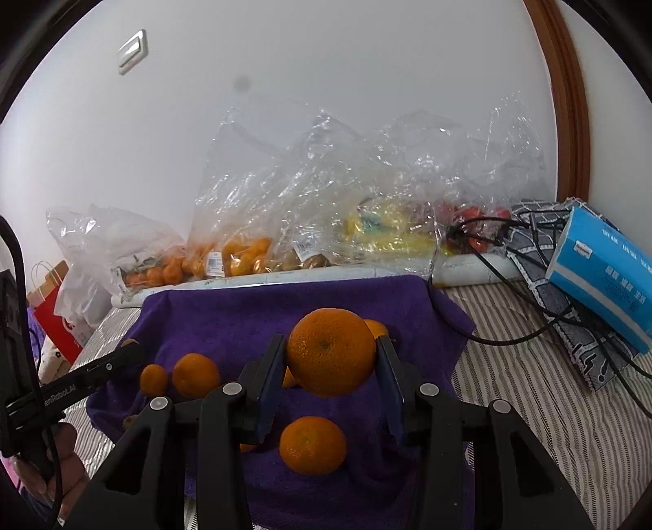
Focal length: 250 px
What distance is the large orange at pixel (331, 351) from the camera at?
0.101 m
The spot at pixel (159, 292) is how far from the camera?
0.299 m
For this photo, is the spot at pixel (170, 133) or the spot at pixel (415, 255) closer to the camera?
the spot at pixel (415, 255)
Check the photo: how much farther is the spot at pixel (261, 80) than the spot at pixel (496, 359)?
0.121 m
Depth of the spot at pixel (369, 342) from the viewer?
0.108 m
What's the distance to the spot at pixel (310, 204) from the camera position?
0.318 m
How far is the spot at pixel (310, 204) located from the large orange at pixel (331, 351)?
0.252 m
